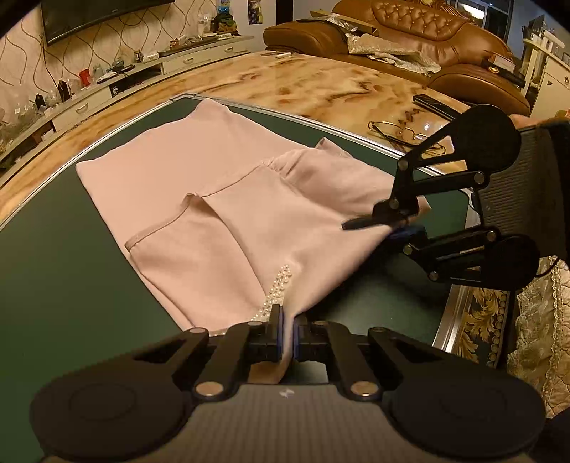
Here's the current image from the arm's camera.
The spot at pixel (95,57) sits 113.8 cm from the camera.
The spot at pixel (484,422) sits 3.9 cm from the camera.
The spot at pixel (109,232) sits 24.5 cm from the camera.
